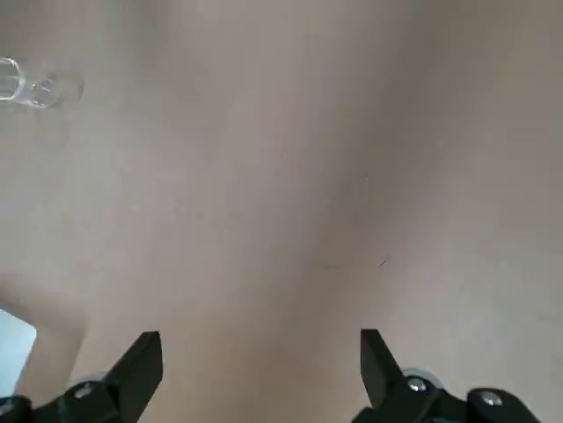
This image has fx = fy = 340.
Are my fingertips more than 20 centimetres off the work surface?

Yes.

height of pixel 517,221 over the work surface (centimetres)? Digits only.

0.0

